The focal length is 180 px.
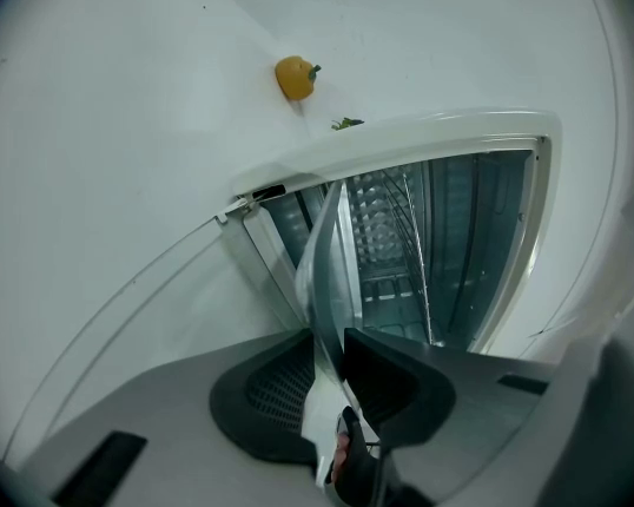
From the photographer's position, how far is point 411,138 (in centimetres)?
7.9

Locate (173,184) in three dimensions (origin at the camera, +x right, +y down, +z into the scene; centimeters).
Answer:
(-9.6, -4.5, 9.7)

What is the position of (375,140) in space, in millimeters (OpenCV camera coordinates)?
(32, -62, 85)

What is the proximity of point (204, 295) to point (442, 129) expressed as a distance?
182 millimetres

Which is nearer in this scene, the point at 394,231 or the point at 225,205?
the point at 225,205

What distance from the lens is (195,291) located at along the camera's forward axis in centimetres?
10.7

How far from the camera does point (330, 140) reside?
0.090 meters

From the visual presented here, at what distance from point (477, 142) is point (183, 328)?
0.212 meters

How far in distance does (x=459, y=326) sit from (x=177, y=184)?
403 mm

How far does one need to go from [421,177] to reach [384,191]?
0.255 feet

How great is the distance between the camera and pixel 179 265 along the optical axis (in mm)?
99

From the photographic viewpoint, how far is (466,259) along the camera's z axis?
18.9 cm

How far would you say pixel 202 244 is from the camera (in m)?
0.117

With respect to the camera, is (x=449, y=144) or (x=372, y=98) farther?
(x=372, y=98)

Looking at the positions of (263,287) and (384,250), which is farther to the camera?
(384,250)

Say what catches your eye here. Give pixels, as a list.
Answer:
- wire rack [407, 223]

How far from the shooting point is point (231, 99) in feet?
0.498

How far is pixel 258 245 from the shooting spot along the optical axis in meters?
0.135
